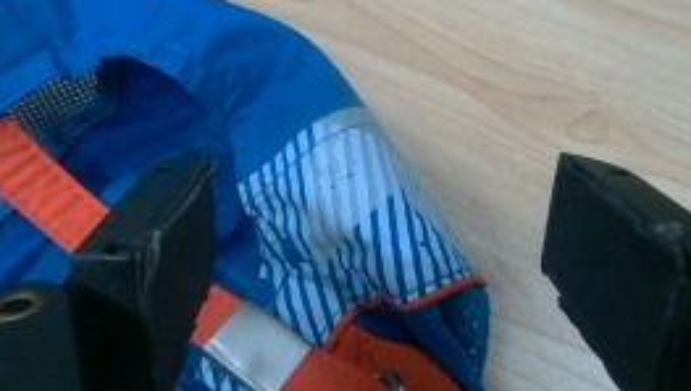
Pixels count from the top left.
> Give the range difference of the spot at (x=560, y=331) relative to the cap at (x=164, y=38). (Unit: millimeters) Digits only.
23
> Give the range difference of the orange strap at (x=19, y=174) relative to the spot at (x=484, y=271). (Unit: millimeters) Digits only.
-26
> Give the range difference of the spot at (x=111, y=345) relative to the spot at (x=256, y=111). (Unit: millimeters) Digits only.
-60
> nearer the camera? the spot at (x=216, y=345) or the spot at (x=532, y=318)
spot at (x=216, y=345)
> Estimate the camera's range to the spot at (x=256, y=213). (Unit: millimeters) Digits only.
137
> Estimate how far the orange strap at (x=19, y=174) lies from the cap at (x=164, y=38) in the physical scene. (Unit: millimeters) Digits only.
48
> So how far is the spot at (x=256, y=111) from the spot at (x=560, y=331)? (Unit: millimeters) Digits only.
96
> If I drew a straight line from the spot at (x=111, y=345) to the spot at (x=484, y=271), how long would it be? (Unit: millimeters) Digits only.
111
